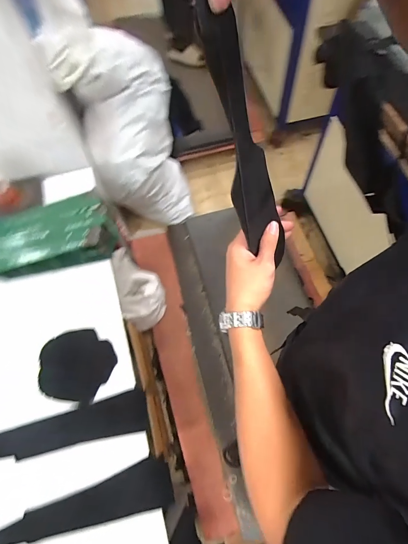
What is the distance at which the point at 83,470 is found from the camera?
707 mm

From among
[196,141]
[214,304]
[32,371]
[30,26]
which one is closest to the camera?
[32,371]

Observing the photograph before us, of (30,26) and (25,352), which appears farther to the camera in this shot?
(30,26)

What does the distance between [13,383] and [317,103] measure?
2.26m

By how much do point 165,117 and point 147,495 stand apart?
57.34 inches

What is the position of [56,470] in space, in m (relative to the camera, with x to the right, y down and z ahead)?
(-0.366, 0.499, 0.708)

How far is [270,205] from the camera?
1.243ft

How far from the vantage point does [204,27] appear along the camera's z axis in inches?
8.75

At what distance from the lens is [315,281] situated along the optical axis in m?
1.55

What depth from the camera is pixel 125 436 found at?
2.393 ft

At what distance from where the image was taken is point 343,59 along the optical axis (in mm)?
832

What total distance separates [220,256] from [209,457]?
1003 mm

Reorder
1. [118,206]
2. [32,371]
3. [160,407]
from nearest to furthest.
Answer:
[32,371] < [160,407] < [118,206]

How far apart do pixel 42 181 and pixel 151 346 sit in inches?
34.07

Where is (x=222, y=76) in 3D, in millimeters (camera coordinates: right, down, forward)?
(16, -154, 250)

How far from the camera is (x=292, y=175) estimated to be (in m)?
2.35

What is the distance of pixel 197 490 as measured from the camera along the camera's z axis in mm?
1193

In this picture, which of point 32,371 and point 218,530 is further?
point 218,530

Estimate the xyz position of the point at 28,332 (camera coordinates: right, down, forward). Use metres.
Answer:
(-0.511, 0.185, 0.890)

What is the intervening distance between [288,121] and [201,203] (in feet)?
2.81

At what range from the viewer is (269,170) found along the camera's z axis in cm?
224.5

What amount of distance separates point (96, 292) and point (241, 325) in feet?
2.25

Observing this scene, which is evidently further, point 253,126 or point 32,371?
point 253,126
